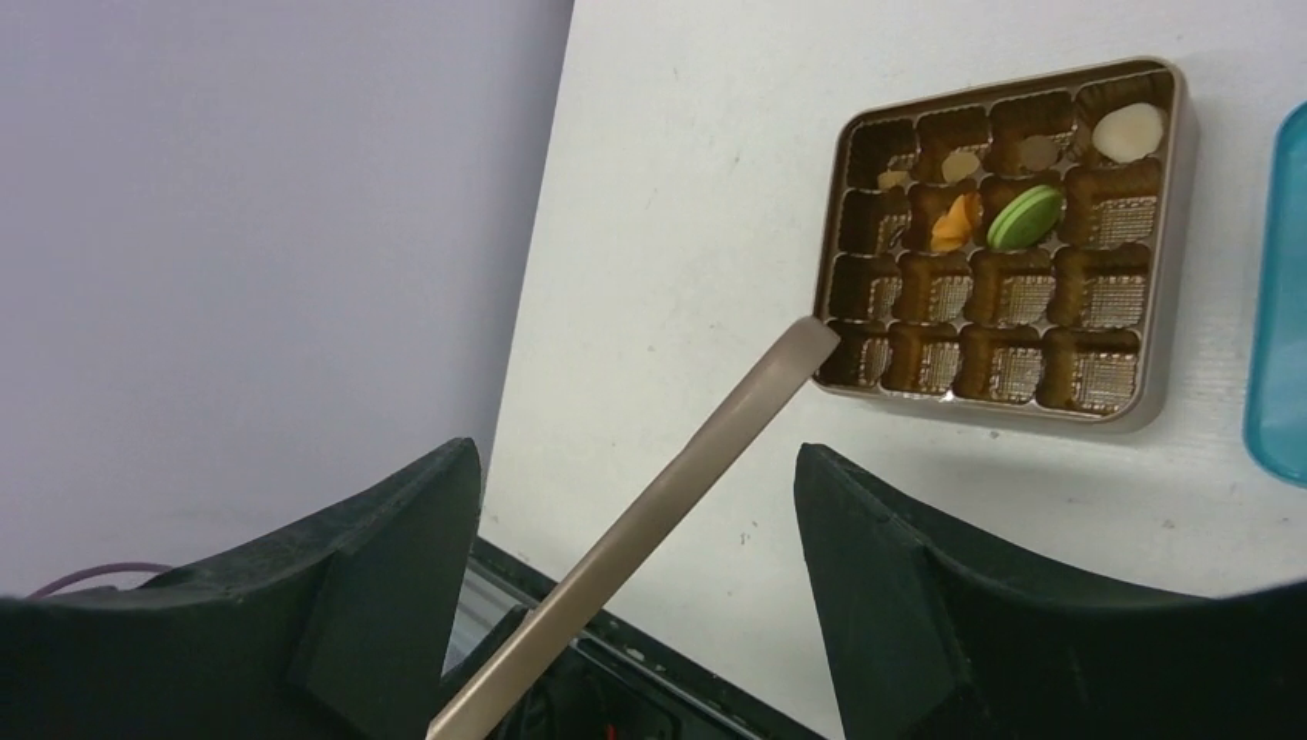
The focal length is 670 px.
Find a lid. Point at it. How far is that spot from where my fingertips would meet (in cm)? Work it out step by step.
Where the fingertips would meet: at (634, 451), depth: about 14.9 cm
Lid: at (1276, 376), depth: about 31.5 cm
Ahead = object depth - fingertip depth = 31.5 - 14.9 = 16.6 cm
Right of the fingertips: about 30.2 cm
Down from the fingertips: about -1.4 cm
Distance = sqrt(ahead^2 + right^2 + down^2) = sqrt(16.6^2 + 30.2^2 + (-1.4)^2) = 34.5 cm
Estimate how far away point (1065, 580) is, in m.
0.072
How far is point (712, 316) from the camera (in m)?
0.569
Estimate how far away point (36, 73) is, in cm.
51.3
